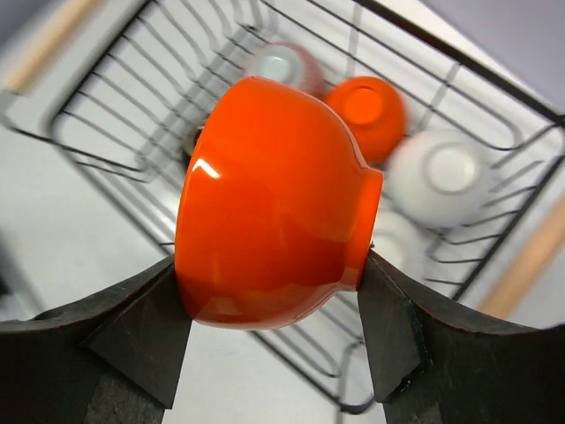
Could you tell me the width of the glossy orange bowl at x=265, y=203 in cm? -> roughly 6.5 cm
